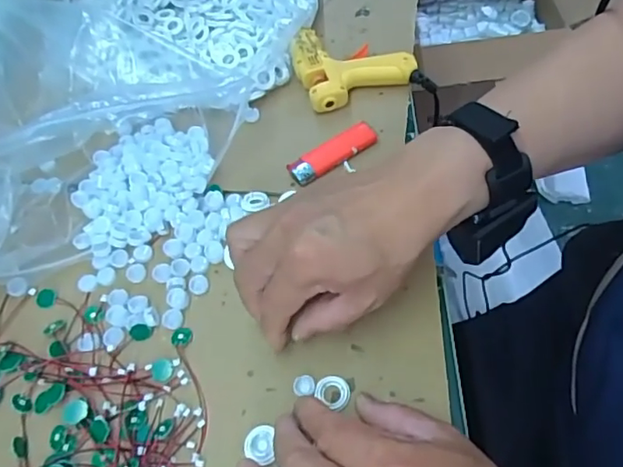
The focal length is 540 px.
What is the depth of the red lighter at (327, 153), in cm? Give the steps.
Edges: (292, 178), (373, 129)
Actual size ≈ 8.2 cm
Size in the image = √((373 - 292)² + (178 - 129)²) = 95 px
Depth = focal length × actual size / size in the image = 540 × 8.2 / 95 = 46.6 cm
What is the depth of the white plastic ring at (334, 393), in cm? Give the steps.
Edges: (313, 393), (351, 393)
Actual size ≈ 2.5 cm
Size in the image = 351 - 313 = 38 px
Depth = focal length × actual size / size in the image = 540 × 2.5 / 38 = 35.5 cm
